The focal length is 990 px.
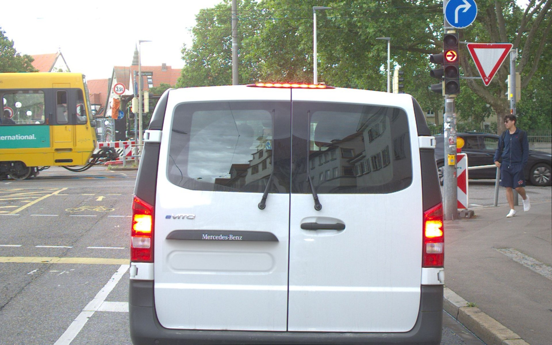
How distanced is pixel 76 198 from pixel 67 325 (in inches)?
562

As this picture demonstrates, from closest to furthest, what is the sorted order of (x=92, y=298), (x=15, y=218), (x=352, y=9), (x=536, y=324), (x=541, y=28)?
(x=536, y=324) < (x=92, y=298) < (x=15, y=218) < (x=352, y=9) < (x=541, y=28)

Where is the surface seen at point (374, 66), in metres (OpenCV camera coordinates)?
(5.04, -5.11, 49.54)

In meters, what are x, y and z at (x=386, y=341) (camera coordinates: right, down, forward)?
(0.62, 0.95, 5.48)

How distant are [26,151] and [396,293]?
27372 millimetres

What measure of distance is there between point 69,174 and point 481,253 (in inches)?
914

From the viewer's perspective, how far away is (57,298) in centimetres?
940

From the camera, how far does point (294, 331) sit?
5424 mm

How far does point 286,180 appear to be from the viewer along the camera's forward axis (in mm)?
5424

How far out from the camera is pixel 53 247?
13.5 m

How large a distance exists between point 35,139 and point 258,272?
27147mm

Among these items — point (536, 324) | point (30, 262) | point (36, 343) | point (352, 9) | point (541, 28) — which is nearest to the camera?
point (36, 343)

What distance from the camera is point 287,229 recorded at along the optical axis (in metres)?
5.44

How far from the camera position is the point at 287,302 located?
5.44 m

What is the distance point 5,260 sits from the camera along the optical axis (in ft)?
39.7

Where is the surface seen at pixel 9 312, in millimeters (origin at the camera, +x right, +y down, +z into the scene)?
(-2341, 1263, 8709)

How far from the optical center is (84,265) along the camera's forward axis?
11675 mm

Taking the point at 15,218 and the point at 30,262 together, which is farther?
the point at 15,218

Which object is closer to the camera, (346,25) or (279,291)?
(279,291)

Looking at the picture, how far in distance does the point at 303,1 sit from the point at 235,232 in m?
40.4

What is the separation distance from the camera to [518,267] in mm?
11588

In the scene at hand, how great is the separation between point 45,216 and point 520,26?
37986 mm

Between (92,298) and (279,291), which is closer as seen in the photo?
(279,291)
